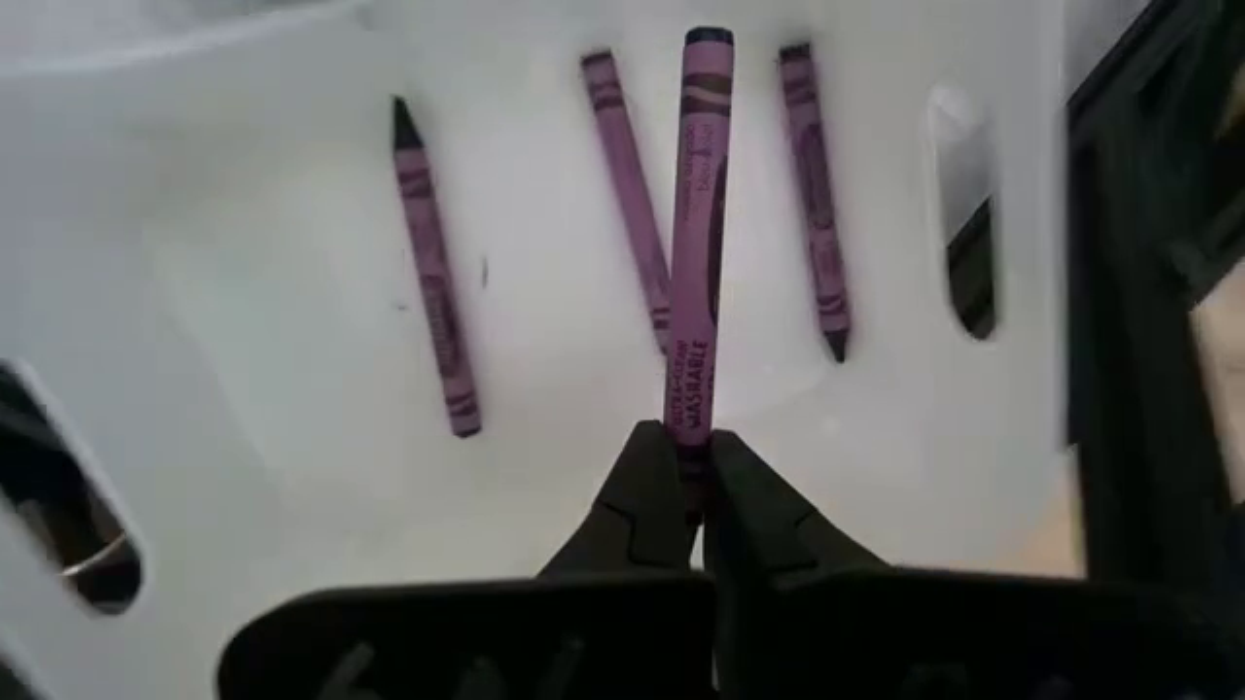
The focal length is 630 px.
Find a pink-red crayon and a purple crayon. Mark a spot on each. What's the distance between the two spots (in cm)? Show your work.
Pink-red crayon: at (604, 84), depth ≈ 15.9 cm
Purple crayon: at (409, 144), depth ≈ 15.6 cm
Offset in the image plane ≈ 5.1 cm
Depth offset = 15.9 - 15.6 = 0.3 cm
Distance = √(offset in the image plane² + depth offset²) = √(5.1² + 0.3²) = 5.1 cm
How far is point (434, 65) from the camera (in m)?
0.153
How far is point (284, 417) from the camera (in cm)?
17.4
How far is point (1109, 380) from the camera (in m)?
0.131
